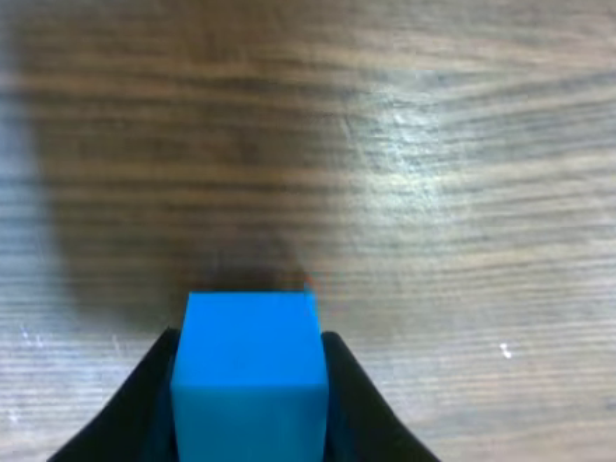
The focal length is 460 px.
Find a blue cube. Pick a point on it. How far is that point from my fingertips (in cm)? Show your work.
Where the fingertips would meet: pixel (258, 355), depth: about 9.9 cm
Blue cube: pixel (251, 368), depth: about 7.8 cm
Forward = object depth - fingertip depth = 7.8 - 9.9 = -2.1 cm
Right of the fingertips: about -0.1 cm
Down from the fingertips: about -0.4 cm
Straight-line distance = sqrt(forward^2 + right^2 + down^2) = sqrt((-2.1)^2 + (-0.1)^2 + (-0.4)^2) = 2.1 cm
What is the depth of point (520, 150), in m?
0.088
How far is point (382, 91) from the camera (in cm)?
8.2
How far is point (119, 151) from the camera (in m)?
0.085
